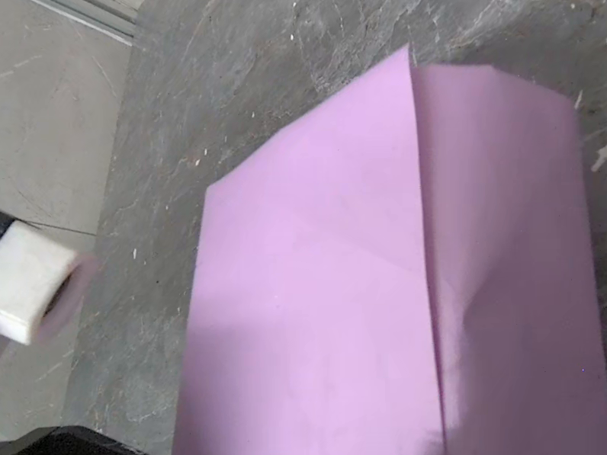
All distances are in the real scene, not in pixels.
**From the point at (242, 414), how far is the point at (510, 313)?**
8.5 cm.

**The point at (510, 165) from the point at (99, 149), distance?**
71.9 cm.

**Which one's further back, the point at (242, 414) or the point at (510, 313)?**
The point at (242, 414).

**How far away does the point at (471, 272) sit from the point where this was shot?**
10.5 cm.

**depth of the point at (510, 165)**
11.6 cm.

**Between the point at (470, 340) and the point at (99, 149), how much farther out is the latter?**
65.9 cm.

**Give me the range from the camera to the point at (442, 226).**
10.8 cm.

